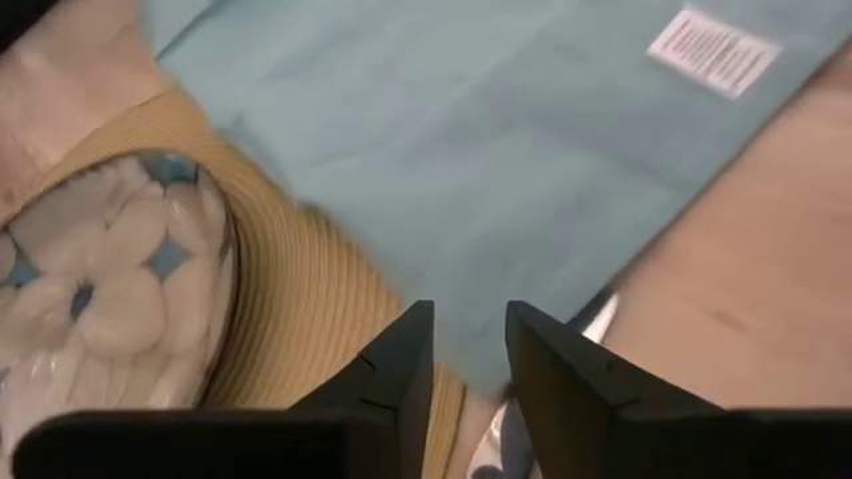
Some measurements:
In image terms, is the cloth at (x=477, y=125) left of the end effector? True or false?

false

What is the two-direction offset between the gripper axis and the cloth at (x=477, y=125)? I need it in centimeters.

right 1.3cm, up 3.6cm

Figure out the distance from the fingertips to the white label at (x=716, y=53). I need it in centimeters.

17.1cm

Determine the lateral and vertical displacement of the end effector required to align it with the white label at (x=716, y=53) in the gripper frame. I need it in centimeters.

right 11.5cm, up 6.8cm

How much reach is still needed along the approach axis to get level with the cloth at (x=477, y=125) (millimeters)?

122mm

